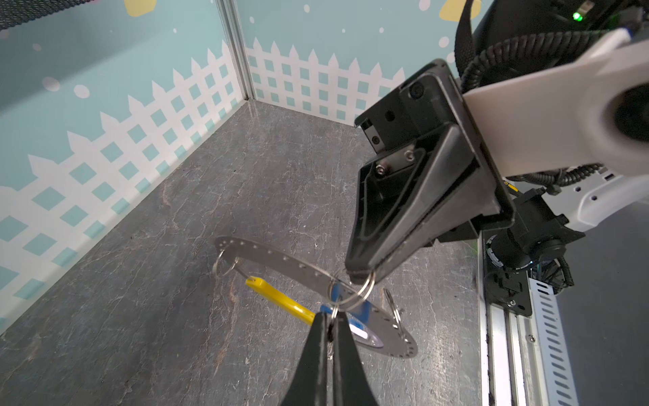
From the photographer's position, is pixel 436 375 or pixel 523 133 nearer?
pixel 523 133

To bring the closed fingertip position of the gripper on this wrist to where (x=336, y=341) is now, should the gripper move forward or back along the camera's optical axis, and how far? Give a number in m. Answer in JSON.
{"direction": "back", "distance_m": 0.018}

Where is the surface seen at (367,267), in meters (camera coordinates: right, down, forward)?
(0.016, 0.027, 0.092)

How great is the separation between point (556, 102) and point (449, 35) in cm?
51.6

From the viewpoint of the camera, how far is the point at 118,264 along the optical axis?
1.370 feet

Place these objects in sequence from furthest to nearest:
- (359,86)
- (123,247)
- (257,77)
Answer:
(257,77)
(359,86)
(123,247)

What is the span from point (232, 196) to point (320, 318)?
483 millimetres

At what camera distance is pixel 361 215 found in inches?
4.96

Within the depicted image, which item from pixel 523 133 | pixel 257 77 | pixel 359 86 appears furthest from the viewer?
pixel 257 77

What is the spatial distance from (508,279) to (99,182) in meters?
0.800

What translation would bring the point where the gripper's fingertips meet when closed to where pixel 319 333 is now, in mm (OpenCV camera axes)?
(-2, -6, -15)

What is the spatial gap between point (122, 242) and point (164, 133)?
253 mm

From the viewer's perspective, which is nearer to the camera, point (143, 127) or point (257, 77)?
point (143, 127)

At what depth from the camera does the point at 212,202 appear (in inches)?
19.87

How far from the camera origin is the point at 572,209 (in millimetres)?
299

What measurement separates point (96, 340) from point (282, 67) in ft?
2.280

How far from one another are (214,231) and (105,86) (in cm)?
32.0

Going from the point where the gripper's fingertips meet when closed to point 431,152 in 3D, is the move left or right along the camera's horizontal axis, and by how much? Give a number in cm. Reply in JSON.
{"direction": "right", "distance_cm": 5.3}

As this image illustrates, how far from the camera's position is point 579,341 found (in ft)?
1.188

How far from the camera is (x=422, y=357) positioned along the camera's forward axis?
34.6 centimetres

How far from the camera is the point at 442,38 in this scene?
1.624ft

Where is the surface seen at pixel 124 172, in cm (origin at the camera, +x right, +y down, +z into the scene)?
(-44.6, -4.8, 49.3)

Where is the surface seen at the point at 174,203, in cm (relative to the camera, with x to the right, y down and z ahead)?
(-34.1, 1.4, 50.0)

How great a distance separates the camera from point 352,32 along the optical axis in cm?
55.3

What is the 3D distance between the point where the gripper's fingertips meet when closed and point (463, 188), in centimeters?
8.8

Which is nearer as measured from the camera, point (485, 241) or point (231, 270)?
point (231, 270)

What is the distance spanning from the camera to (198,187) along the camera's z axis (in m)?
0.527
